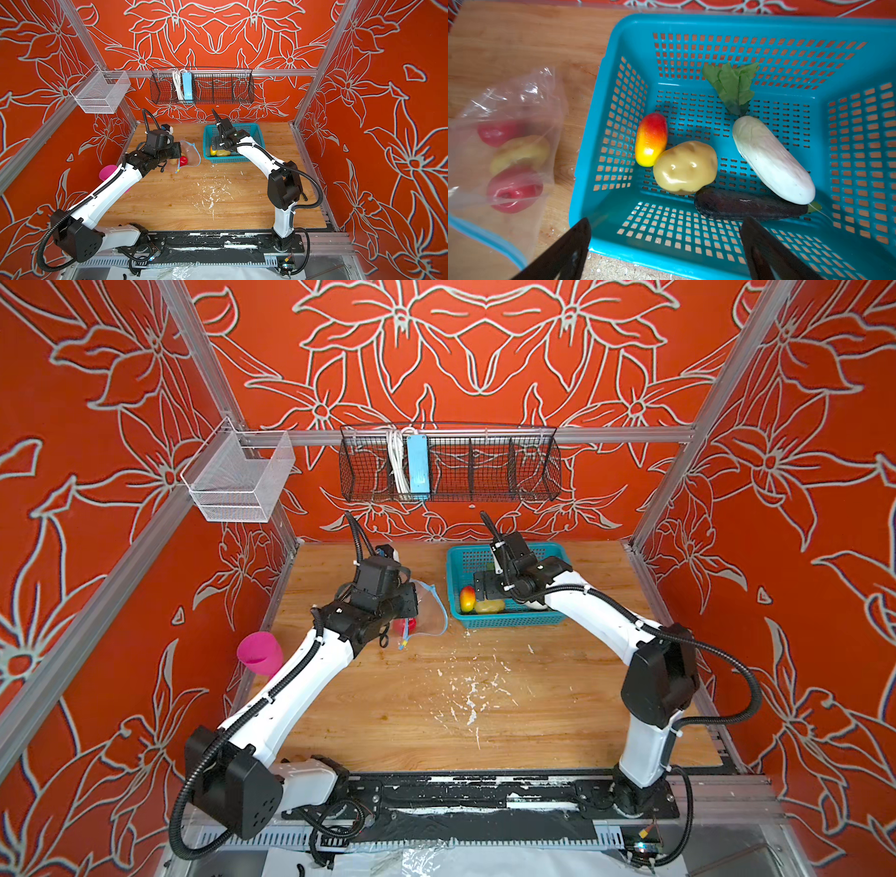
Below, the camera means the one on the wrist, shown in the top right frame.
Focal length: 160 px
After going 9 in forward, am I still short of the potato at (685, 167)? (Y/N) N
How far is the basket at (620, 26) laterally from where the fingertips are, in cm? Left: 5.7 cm
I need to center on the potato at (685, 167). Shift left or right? Right
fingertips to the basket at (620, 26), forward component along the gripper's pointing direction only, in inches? 7.1 in
